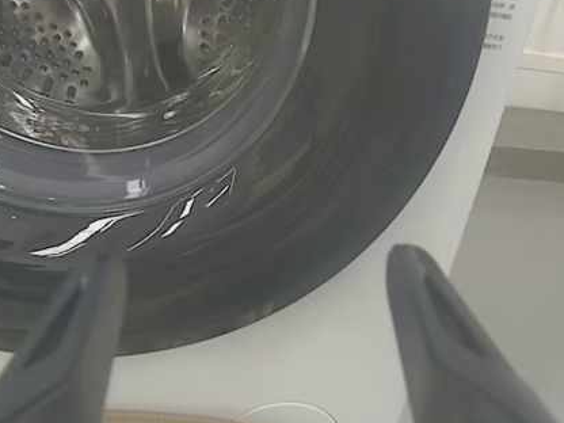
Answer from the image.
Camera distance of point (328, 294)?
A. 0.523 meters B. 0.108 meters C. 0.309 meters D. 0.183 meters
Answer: A.
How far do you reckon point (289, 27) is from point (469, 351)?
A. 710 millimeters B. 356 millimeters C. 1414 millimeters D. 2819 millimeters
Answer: B.
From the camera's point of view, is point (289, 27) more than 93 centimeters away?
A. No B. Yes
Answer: A.
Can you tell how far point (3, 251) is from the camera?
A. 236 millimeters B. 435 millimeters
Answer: B.
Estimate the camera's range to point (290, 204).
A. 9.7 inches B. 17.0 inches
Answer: B.
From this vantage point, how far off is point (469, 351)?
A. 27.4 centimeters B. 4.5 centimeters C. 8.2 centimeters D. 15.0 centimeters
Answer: C.
